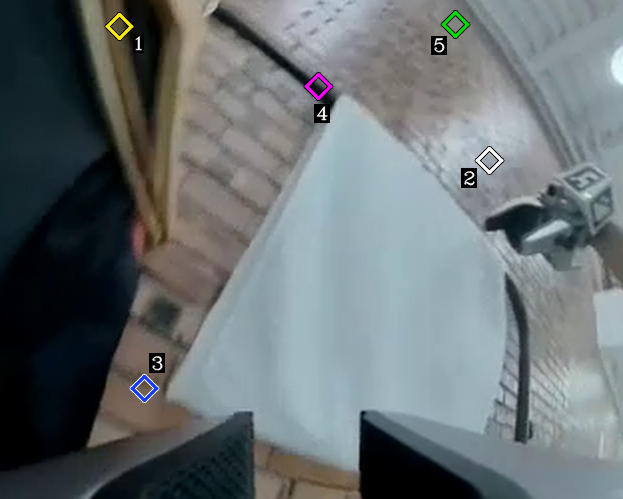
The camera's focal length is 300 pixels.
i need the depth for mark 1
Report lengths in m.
around 0.170 m
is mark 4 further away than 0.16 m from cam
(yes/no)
yes
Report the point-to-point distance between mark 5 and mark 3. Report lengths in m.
around 2.637 m
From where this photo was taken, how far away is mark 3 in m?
around 0.327 m
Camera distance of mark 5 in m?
around 1.802 m
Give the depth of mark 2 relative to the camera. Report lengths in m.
around 1.256 m
